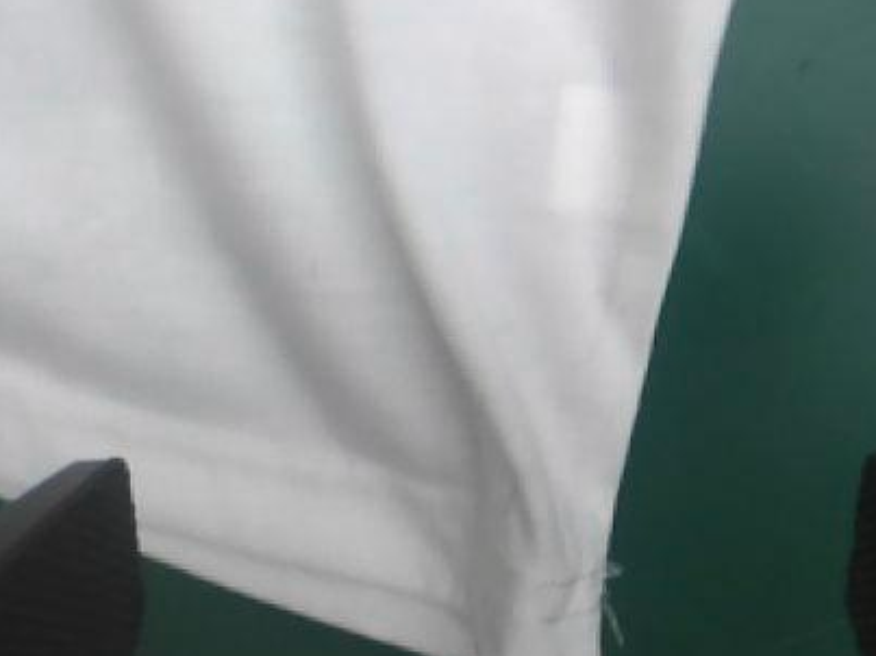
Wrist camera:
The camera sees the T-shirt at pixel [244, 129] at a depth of 18.1 centimeters.
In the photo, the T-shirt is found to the left of the gripper.
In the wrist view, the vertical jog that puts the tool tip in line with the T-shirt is 2.8 centimeters up.
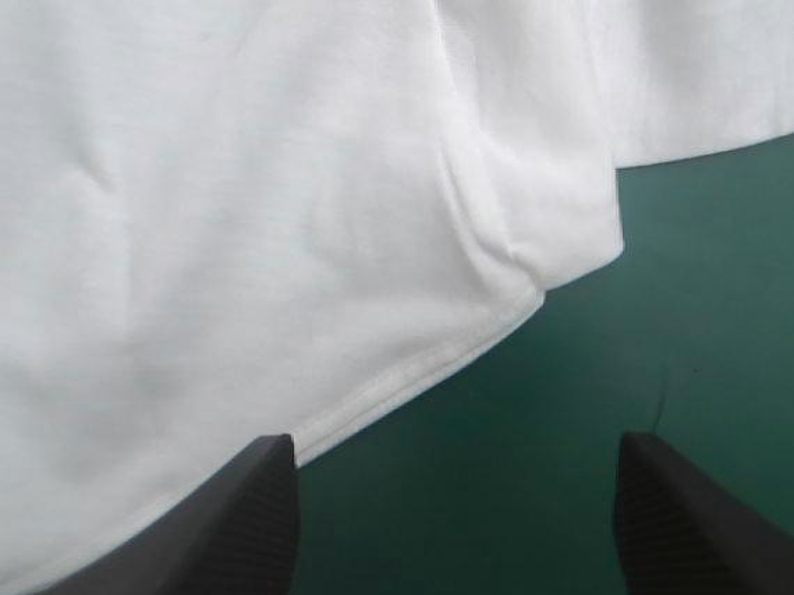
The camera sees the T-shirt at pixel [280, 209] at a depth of 18.7 centimeters.
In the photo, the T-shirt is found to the left of the gripper.
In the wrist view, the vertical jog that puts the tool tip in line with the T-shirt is 3.1 centimeters up.
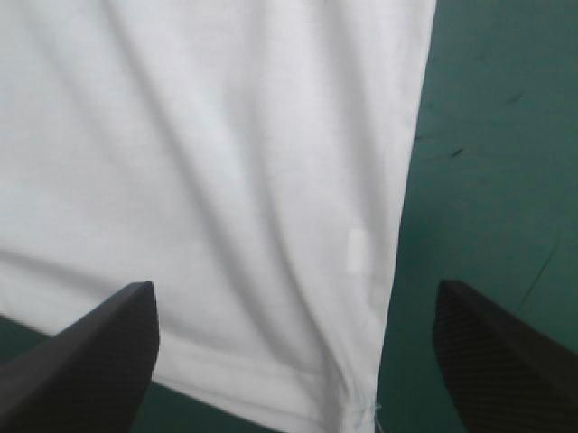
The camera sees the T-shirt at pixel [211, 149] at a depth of 21.8 centimeters.
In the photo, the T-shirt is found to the left of the gripper.
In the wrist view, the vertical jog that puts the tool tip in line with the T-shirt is 1.7 centimeters up.
